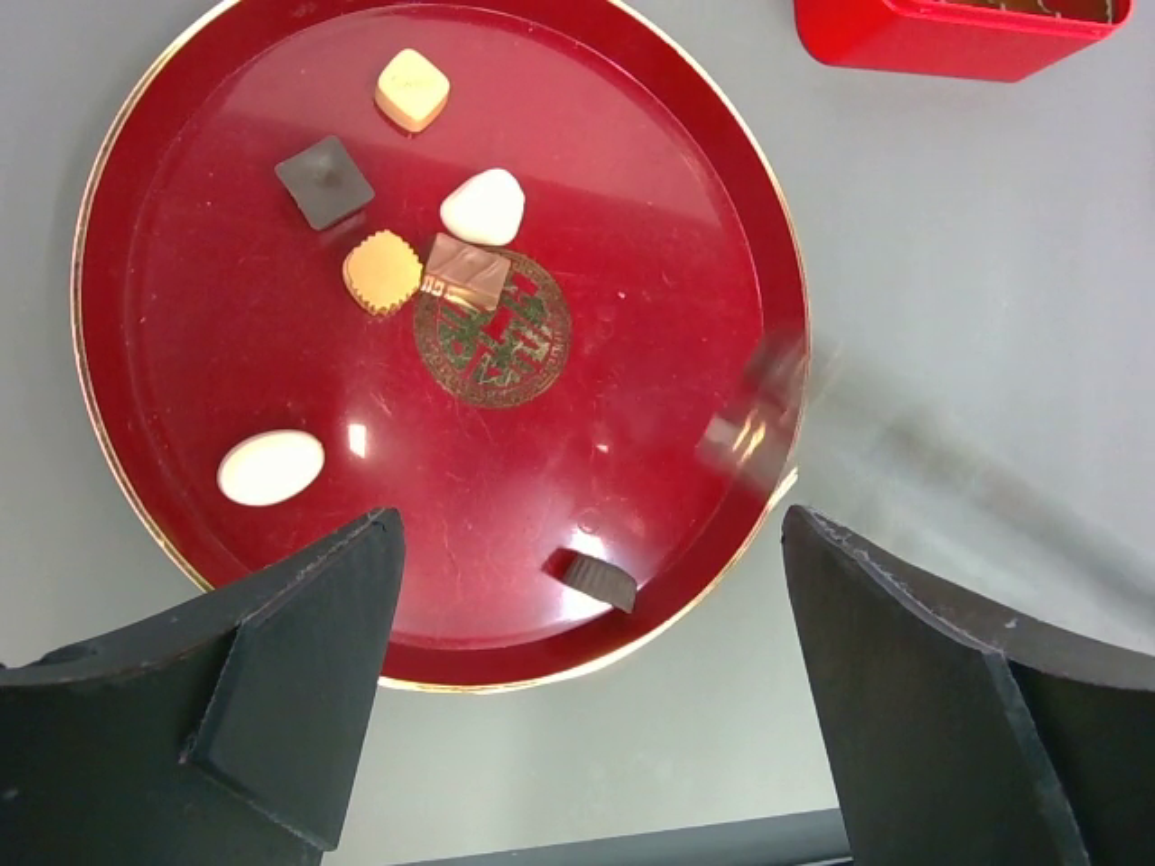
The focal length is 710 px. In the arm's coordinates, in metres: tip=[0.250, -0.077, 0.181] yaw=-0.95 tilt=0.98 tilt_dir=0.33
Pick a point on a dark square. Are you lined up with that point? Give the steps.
Dark square: at (322, 179)
Spot straight below the gripper: (446, 498)
Gap right in the image: about -0.052 m
Gap up in the image: about 0.121 m
Image right, in the arm's axes = (cos(yaw), sin(yaw)) = (cos(-0.95), sin(-0.95)) = (0.582, -0.813)
Image up, in the arm's axes = (-sin(yaw), cos(yaw)) = (0.813, 0.582)
Move = gap right * image right + gap up * image up = -0.052 * (0.582, -0.813) + 0.121 * (0.813, 0.582) = (0.068, 0.113) m
Target = tip + move = (0.250, -0.077) + (0.068, 0.113) = (0.318, 0.036) m
Distance to move = sqrt(0.068^2 + 0.113^2) = 0.132 m
Lined up (within 0.02 m)? 0.132 >= 0.02, so no
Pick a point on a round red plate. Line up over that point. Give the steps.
Round red plate: at (527, 433)
Spot straight below the gripper: (446, 498)
Gap right in the image: about 0.036 m
Gap up in the image: about 0.027 m
Image right, in the arm's axes = (cos(yaw), sin(yaw)) = (cos(-0.95), sin(-0.95)) = (0.582, -0.813)
Image up, in the arm's axes = (-sin(yaw), cos(yaw)) = (0.813, 0.582)
Move = gap right * image right + gap up * image up = 0.036 * (0.582, -0.813) + 0.027 * (0.813, 0.582) = (0.043, -0.014) m
Target = tip + move = (0.250, -0.077) + (0.043, -0.014) = (0.293, -0.091) m
Distance to move = sqrt(0.043^2 + (-0.014)^2) = 0.045 m
Lined up before the move (within 0.02 m)? 0.045 >= 0.02, so no
